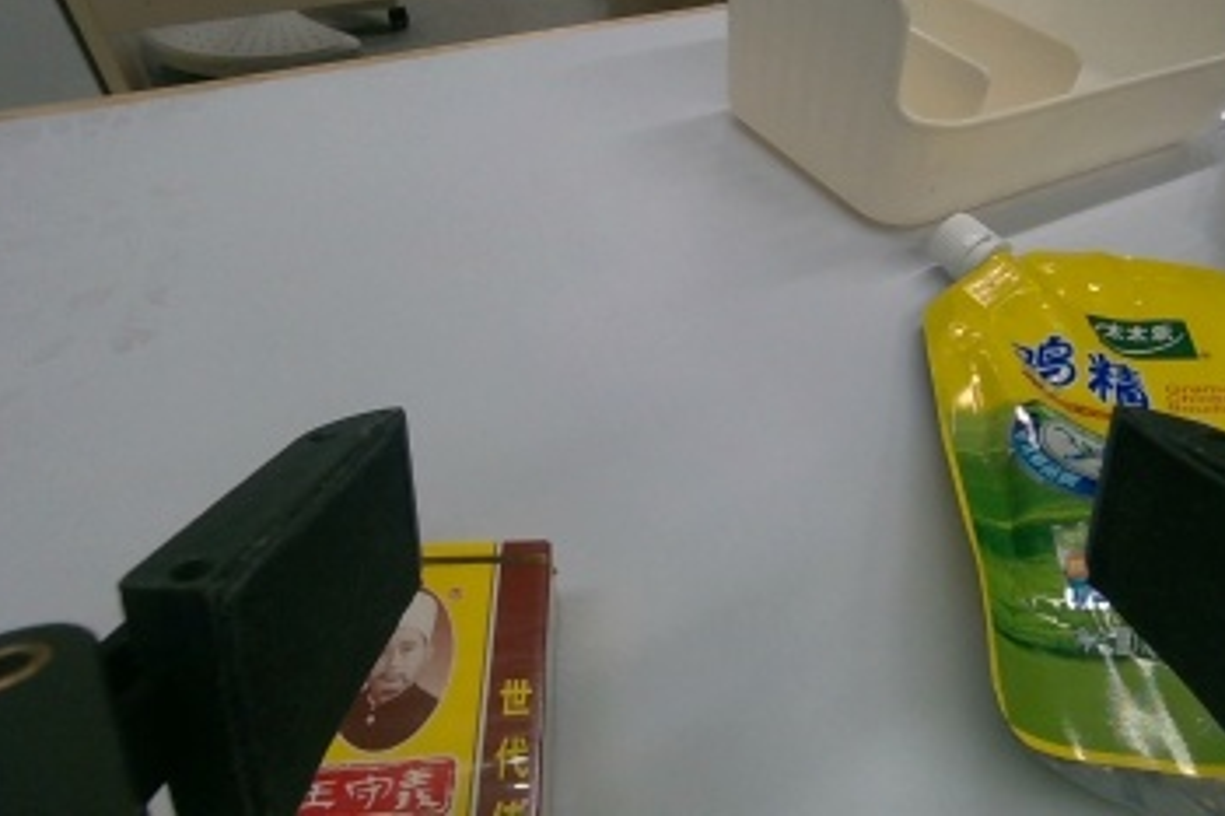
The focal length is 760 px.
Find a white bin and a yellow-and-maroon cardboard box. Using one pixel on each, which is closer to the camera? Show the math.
White bin: pixel (950, 89), depth ≈ 28.1 cm
Yellow-and-maroon cardboard box: pixel (439, 744), depth ≈ 13.5 cm
Depths: 13.5 < 28.1
Answer: yellow-and-maroon cardboard box
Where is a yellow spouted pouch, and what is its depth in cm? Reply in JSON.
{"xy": [1072, 334], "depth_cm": 24.5}
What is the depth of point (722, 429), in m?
0.223
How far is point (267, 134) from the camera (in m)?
0.334
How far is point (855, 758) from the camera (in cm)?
15.9
